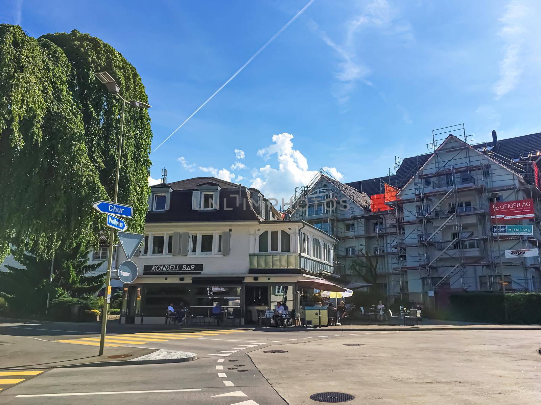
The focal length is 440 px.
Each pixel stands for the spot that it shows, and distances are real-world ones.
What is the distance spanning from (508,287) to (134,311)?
3070 cm

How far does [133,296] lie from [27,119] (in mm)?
19778

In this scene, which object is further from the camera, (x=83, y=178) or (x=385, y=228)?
(x=385, y=228)

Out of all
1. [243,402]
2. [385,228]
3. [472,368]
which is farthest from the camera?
[385,228]

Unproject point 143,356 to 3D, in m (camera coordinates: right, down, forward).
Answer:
(-3.46, 4.20, 11.98)

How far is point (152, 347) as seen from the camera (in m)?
15.1

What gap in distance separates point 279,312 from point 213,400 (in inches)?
751

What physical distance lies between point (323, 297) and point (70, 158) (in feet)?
78.6

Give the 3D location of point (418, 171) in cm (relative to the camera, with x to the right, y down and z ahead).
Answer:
(1513, -320, 4509)

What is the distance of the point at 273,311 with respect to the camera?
26094mm

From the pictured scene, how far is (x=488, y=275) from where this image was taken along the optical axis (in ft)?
125

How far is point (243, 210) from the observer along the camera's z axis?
29.5 m

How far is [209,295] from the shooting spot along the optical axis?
95.1 ft

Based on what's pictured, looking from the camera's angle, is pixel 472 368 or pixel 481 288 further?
pixel 481 288

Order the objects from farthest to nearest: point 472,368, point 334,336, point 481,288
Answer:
point 481,288, point 334,336, point 472,368

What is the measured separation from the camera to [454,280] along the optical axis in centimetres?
4103

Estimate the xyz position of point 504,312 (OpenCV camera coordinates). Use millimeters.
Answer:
(15992, 7483, 30062)

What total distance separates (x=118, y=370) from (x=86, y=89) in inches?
428

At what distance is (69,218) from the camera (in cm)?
1508

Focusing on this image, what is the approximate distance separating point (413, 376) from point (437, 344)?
25.1 ft

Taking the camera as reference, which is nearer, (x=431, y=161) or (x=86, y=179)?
(x=86, y=179)

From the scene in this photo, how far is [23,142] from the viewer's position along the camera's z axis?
1228 cm

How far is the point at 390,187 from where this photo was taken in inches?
1966
